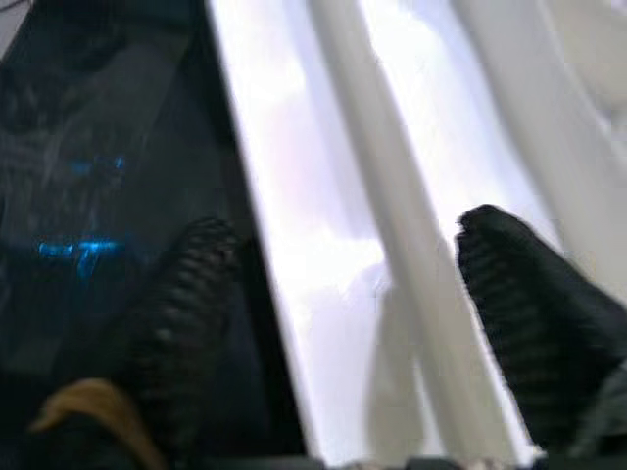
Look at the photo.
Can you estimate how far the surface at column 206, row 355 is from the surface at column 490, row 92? I get 16.0 cm.
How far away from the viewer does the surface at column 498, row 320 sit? 7.9 cm.
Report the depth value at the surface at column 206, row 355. Its depth is about 7.4 cm.
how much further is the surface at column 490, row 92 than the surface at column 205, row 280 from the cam That's about 9.3 cm.
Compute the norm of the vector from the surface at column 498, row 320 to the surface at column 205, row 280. Roughly 5.9 cm.
